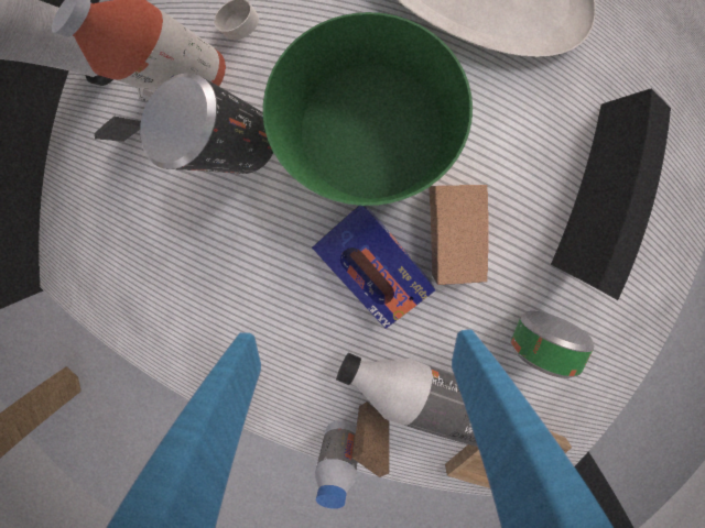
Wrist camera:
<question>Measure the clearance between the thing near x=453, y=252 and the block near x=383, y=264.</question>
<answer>roughly 0.5 centimetres</answer>
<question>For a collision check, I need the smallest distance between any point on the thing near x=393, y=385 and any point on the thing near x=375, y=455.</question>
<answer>roughly 2.3 centimetres</answer>
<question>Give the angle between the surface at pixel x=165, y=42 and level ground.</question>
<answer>roughly 90°</answer>
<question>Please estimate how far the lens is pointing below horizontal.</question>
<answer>roughly 75°</answer>
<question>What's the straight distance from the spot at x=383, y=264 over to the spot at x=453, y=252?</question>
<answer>roughly 6.0 centimetres</answer>
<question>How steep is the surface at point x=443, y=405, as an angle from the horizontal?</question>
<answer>roughly 33°</answer>
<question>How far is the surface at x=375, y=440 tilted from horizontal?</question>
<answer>roughly 90°</answer>
